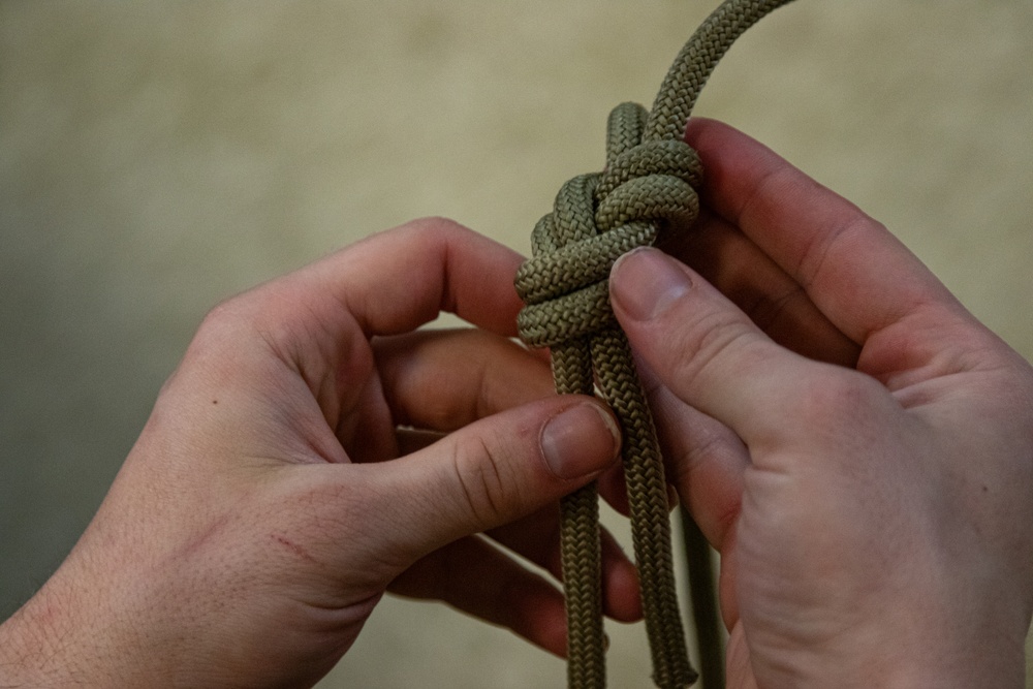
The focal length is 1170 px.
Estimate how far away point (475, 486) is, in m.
0.25
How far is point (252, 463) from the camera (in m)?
0.25
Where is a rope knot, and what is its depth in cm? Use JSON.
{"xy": [602, 229], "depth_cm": 26.7}
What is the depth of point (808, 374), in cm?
22.3
